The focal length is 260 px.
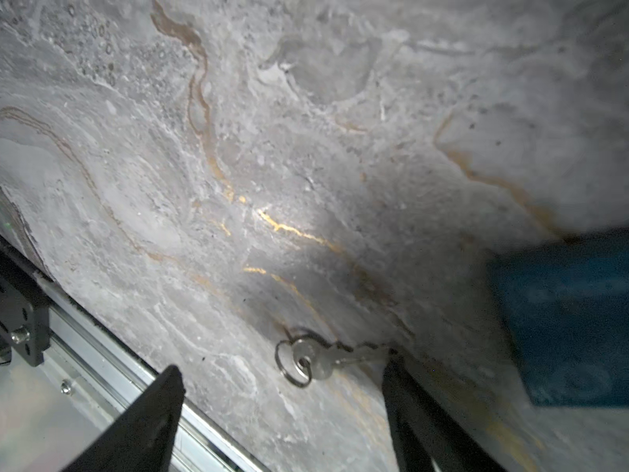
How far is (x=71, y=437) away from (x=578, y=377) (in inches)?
13.23

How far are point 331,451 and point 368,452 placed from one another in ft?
0.056

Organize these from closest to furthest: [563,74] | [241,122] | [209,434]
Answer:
[563,74] < [241,122] < [209,434]

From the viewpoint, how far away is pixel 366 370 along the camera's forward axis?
4.09 inches

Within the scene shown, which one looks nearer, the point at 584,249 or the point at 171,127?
the point at 584,249

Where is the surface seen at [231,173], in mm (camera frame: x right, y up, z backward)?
(-33, 23, -100)

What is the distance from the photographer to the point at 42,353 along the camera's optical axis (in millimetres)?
188

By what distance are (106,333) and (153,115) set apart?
0.139 meters

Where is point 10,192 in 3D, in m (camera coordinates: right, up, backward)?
(-0.210, 0.028, -0.158)

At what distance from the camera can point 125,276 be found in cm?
13.8

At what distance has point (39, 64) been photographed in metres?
0.119

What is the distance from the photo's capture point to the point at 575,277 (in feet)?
0.215

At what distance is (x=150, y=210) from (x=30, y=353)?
0.189 metres

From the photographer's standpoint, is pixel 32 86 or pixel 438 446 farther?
pixel 32 86

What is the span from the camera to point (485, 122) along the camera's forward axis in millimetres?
73

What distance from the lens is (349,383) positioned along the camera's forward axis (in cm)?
10.8

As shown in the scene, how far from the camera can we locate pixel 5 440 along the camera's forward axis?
0.288 meters
